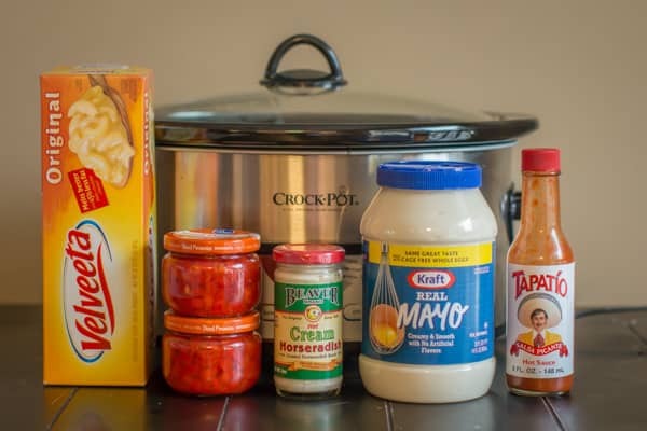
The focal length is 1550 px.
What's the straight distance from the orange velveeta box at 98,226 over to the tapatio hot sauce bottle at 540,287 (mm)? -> 319
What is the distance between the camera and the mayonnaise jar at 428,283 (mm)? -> 1077
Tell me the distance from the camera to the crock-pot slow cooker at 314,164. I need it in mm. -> 1150
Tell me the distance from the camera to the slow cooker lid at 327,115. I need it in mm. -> 1179
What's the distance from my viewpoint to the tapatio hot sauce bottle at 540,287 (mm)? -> 1101
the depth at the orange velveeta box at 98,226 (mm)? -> 1114
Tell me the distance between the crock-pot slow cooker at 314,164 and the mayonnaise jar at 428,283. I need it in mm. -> 138
